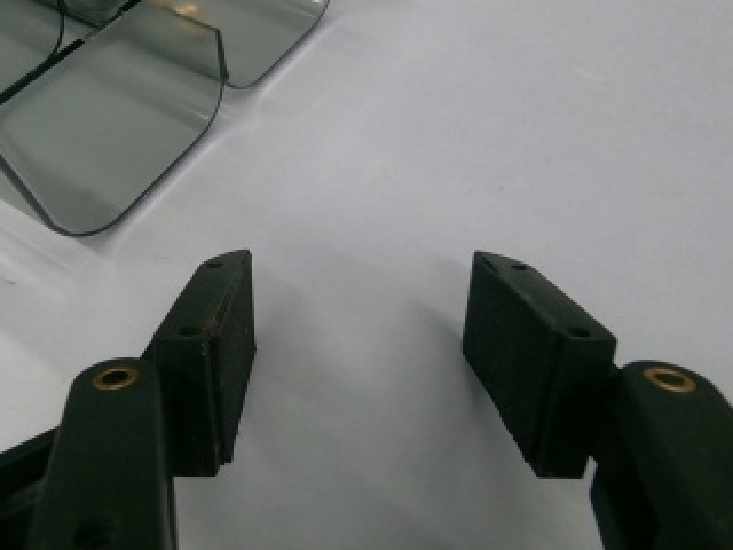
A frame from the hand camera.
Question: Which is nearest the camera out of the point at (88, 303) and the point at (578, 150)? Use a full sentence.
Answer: In the depth comparison of the point at (88, 303) and the point at (578, 150), the closer one is the point at (88, 303).

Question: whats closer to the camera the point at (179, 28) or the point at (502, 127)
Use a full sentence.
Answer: Checking the point at (179, 28) against the point at (502, 127), the one with less depth is the point at (179, 28).

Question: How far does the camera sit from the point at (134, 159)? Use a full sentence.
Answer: The photo places the point at (134, 159) at a depth of 11.1 cm.

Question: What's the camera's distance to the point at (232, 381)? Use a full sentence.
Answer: The point at (232, 381) sits 7.4 cm from the camera.

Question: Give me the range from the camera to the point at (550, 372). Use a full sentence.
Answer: Measured from the camera, the point at (550, 372) is 6.9 cm away.

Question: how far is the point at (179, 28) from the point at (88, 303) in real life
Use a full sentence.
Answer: A straight line from the point at (88, 303) to the point at (179, 28) would be 6.4 cm long.

